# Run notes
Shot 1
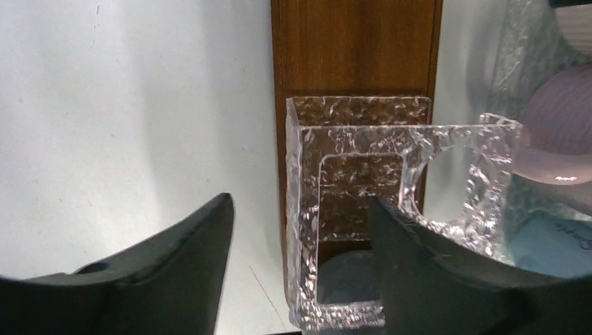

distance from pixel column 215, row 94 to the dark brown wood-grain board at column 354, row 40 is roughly 9.8 cm
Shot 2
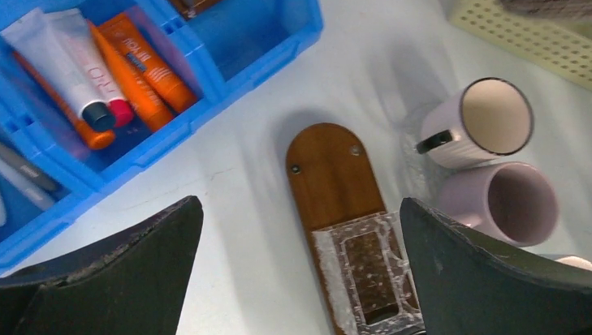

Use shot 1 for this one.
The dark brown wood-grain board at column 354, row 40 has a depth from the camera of 20.5 cm.
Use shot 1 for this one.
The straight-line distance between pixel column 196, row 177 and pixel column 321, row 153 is 14.2 cm.
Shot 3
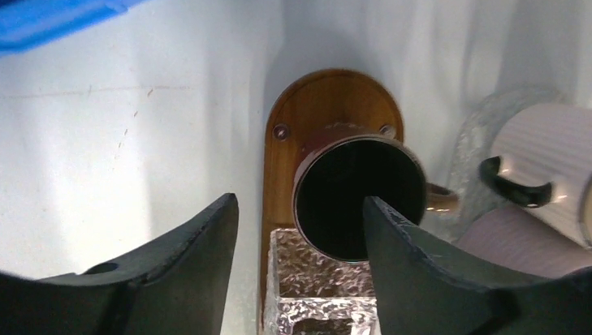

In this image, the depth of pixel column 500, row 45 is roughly 26.5 cm.
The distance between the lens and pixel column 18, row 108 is 24.7 cm.
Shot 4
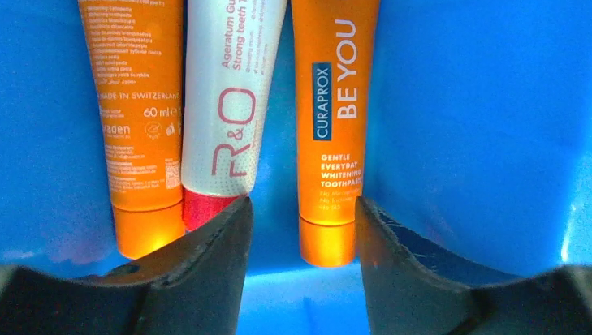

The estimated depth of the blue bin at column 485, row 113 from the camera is 9.9 cm.
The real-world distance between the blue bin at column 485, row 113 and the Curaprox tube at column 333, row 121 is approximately 5.5 cm.
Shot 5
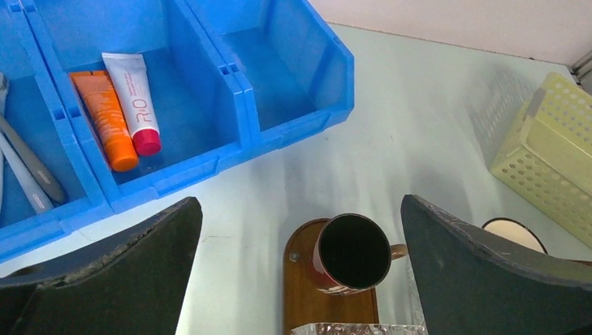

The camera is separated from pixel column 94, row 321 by 7.6 cm.
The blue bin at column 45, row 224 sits 31.0 cm from the camera.
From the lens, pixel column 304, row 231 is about 39.4 cm away.
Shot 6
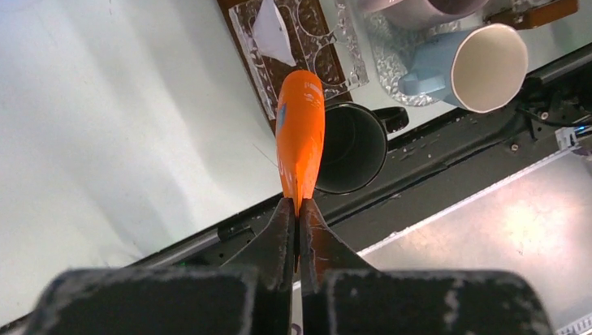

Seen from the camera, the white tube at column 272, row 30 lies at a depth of 24.4 cm.
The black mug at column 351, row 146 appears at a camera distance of 40.1 cm.
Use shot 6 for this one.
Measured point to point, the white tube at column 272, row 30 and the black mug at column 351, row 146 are 19.0 cm apart.
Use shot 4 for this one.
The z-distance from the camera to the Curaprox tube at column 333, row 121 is 13.6 cm.
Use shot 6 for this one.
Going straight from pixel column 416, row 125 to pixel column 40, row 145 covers 45.3 cm.
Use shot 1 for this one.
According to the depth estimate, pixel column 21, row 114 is 23.3 cm from the camera.
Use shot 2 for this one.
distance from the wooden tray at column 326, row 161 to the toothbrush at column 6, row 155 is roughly 34.6 cm
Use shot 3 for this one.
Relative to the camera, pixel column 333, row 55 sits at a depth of 25.6 cm.
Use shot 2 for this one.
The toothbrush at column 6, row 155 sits 37.4 cm from the camera.
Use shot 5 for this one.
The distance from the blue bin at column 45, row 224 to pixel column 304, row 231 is 24.5 cm.
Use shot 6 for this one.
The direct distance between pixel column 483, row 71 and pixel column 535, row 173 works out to 25.2 cm.
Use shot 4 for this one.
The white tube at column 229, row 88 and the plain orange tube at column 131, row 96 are 3.6 cm apart.
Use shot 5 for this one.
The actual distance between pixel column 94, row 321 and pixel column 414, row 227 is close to 10.5 cm.
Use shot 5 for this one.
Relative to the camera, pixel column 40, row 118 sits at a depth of 40.5 cm.
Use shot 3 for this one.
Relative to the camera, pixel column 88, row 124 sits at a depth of 25.5 cm.
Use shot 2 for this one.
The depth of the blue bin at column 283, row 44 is 40.5 cm.
